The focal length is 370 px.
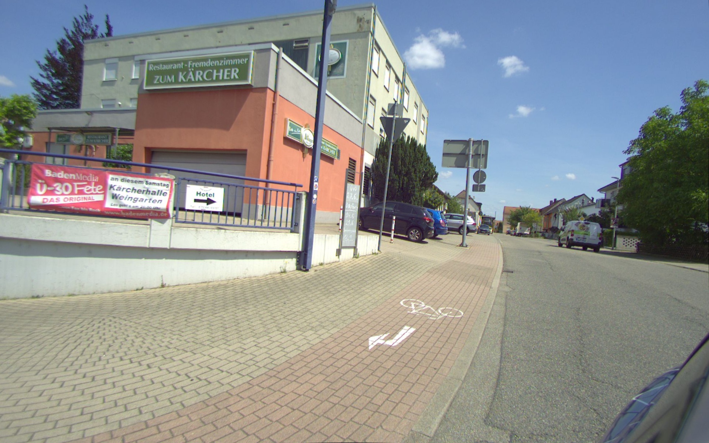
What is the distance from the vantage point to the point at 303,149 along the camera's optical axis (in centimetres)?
1353

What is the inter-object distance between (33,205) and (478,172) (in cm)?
1551

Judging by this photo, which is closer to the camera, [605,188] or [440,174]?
[440,174]

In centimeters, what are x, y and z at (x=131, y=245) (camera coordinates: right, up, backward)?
(-348, -44, -585)

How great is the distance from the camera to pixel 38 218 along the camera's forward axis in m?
5.61

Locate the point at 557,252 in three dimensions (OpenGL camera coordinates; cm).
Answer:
(956, -157, -1692)

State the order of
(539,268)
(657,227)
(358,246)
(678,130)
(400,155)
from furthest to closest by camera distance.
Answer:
1. (657,227)
2. (678,130)
3. (400,155)
4. (539,268)
5. (358,246)

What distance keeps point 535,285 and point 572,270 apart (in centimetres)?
364

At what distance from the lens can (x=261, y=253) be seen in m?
6.94

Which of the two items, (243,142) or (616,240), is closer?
(243,142)

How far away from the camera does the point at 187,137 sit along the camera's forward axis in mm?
12349

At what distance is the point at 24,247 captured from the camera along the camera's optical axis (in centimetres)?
567

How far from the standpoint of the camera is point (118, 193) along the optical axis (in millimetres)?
5780

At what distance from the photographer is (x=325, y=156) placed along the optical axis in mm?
15401

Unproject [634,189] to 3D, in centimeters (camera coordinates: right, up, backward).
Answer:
(1845, 175, -2375)

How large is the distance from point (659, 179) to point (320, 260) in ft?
77.7

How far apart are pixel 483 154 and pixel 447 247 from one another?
4.90 meters

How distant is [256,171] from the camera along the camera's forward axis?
1133 cm

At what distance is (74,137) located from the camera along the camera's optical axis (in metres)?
14.9

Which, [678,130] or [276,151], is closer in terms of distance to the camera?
[276,151]

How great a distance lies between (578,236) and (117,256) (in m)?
25.1

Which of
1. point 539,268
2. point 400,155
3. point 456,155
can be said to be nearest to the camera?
point 539,268

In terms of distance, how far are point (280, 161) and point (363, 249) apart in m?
4.90
